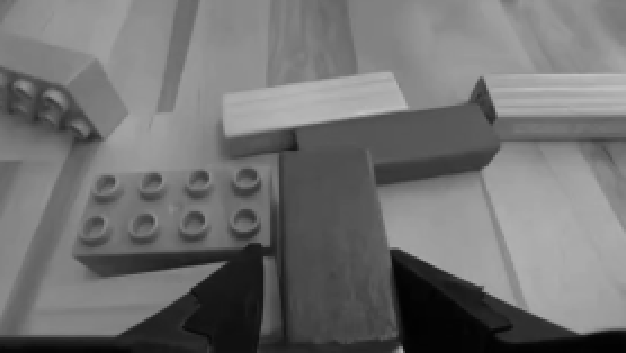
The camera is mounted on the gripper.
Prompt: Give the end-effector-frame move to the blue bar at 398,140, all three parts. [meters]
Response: Right: 0.029 m; up: 0.029 m; forward: 0.040 m.

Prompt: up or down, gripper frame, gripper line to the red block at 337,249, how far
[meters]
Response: Up: 0.009 m.

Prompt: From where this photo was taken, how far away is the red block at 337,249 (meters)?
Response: 0.097 m.

